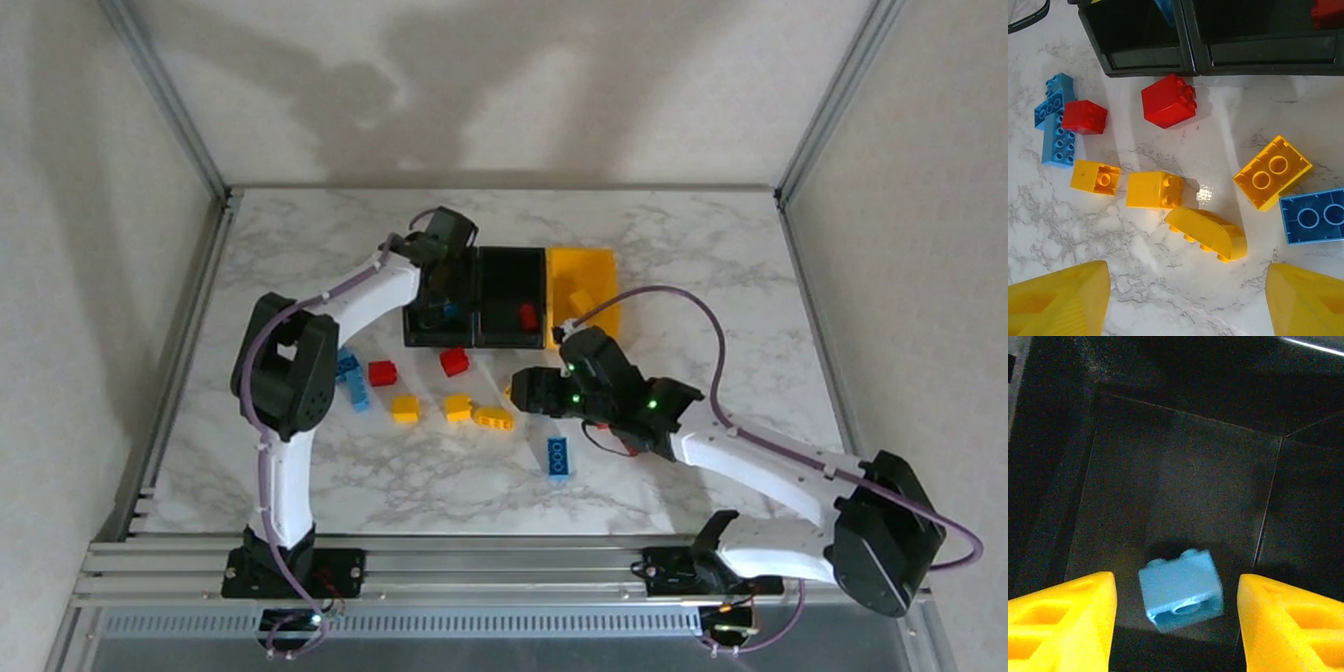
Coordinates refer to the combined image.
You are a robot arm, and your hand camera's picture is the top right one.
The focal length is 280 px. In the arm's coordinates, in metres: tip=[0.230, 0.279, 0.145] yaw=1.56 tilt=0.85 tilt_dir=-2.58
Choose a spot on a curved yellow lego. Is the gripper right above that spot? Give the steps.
Curved yellow lego: pixel (1205, 232)
Going straight down, the gripper lands at: (1283, 259)
Offset right in the picture ≈ -0.046 m
Offset up in the picture ≈ 0.019 m
Picture right, in the arm's axes = (cos(yaw), sin(yaw)) = (cos(1.56), sin(1.56)) = (0.011, 1.000)
Picture up, in the arm's axes = (-sin(yaw), cos(yaw)) = (-1.000, 0.011)
Move = offset right × picture right + offset up × picture up = -0.046 × (0.011, 1.000) + 0.019 × (-1.000, 0.011) = (-0.020, -0.046) m
New position = tip + move = (0.230, 0.279) + (-0.020, -0.046) = (0.210, 0.233) m
Length of the move = √((-0.020)² + (-0.046)²) = 0.050 m
Lined up (within 0.02 m)? 0.050 ≥ 0.02, so no
